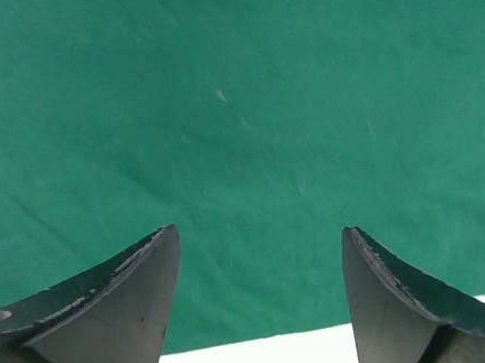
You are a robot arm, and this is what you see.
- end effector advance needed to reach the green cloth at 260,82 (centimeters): 14.4
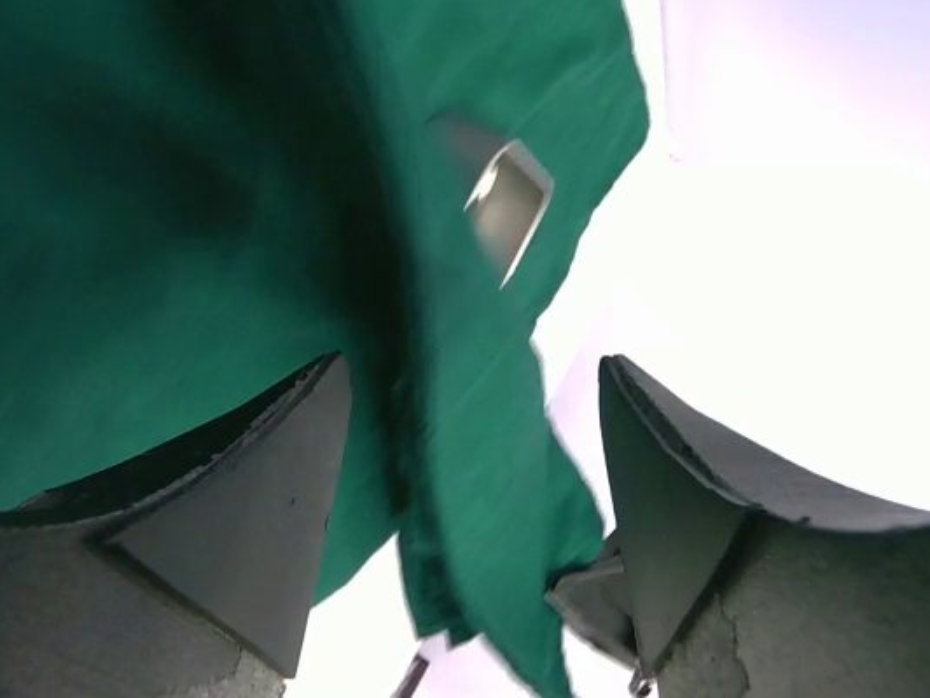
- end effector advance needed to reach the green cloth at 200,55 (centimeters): 4.3
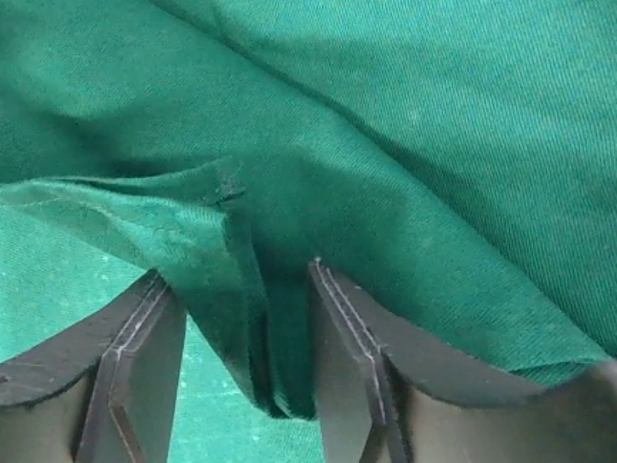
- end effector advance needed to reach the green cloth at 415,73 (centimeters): 3.3
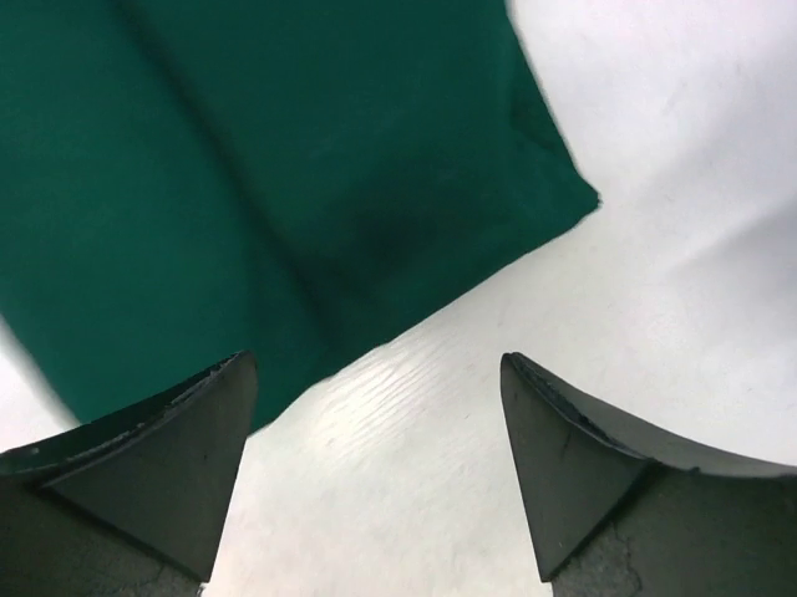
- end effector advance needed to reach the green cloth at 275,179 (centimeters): 13.1
